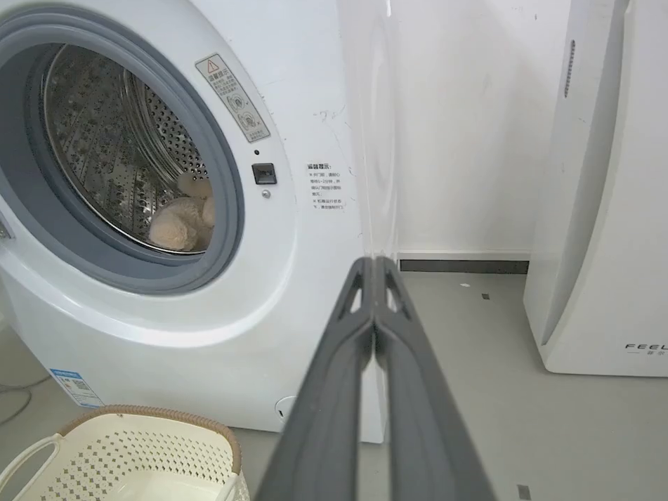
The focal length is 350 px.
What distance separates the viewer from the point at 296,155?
0.32 meters

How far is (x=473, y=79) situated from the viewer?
69.0cm

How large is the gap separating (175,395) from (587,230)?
71.2 centimetres

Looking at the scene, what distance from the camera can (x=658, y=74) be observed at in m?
0.34

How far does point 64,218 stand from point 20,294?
0.14 metres

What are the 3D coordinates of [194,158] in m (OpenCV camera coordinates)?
(-0.274, -0.182, 0.707)

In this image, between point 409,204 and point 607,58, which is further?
point 409,204

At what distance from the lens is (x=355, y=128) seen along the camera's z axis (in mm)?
311

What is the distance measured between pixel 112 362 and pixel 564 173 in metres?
0.79

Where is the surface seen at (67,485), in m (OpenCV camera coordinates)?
(-0.391, 0.345, 0.526)

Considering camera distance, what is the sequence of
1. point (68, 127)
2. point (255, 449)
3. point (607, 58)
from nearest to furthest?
point (607, 58)
point (68, 127)
point (255, 449)

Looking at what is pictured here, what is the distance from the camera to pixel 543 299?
2.053 feet

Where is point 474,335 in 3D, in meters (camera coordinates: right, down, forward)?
(0.317, 0.192, 0.757)

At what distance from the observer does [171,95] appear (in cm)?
33.8

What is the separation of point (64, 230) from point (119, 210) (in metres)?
0.12

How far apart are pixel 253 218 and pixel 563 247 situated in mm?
475

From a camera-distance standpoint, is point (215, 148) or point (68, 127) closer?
point (215, 148)

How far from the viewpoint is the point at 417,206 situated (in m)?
0.88

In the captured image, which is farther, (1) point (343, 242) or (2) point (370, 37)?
(2) point (370, 37)

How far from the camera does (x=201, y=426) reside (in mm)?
504

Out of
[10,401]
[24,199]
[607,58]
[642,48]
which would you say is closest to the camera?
[642,48]

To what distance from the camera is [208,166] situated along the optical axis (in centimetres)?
36.7

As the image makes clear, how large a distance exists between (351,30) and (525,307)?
27.63 inches
